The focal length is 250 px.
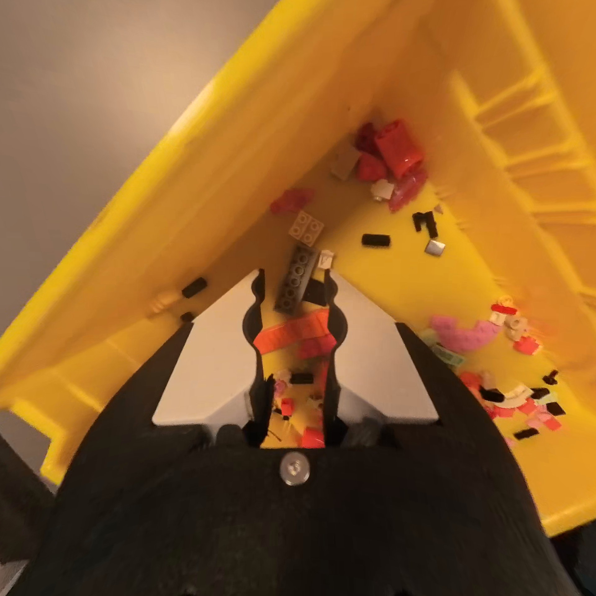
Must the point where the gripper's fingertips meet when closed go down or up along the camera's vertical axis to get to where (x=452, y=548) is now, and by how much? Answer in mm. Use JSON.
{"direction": "down", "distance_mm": 56}

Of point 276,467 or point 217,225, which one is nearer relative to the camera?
point 276,467

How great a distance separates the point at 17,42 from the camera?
13.4cm

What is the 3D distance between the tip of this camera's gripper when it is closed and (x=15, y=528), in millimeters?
2269

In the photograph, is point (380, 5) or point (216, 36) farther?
point (216, 36)

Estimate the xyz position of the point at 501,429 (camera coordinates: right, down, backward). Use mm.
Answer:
(161, 104, -198)

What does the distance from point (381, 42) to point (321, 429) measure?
227 millimetres

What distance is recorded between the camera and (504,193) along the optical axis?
0.109m

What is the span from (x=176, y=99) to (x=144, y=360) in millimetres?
148

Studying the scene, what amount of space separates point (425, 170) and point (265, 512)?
0.168m

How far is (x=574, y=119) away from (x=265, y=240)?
0.135 m

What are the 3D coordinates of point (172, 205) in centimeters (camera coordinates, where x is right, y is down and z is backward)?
(-3.7, -2.7, -7.4)

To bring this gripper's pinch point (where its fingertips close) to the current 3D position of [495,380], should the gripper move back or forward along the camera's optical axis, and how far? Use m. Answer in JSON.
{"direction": "forward", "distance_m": 0.027}

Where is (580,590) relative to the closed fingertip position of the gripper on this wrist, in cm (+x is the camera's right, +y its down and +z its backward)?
(38.9, 41.7, -19.1)

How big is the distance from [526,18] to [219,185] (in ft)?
0.314

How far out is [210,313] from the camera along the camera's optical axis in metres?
0.099

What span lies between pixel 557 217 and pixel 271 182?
11.9cm

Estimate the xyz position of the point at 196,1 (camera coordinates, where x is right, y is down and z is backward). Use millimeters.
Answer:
(-52, -151, -127)

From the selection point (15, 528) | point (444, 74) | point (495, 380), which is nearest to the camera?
point (444, 74)

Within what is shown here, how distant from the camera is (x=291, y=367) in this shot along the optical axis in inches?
7.45

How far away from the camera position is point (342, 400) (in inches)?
2.80

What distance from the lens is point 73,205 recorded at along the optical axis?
0.521 ft

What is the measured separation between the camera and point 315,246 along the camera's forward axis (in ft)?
0.531

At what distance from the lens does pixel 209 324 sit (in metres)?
0.093

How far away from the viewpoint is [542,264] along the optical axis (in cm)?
12.1

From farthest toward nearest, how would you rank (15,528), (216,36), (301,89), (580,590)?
1. (15,528)
2. (580,590)
3. (216,36)
4. (301,89)

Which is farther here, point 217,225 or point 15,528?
point 15,528
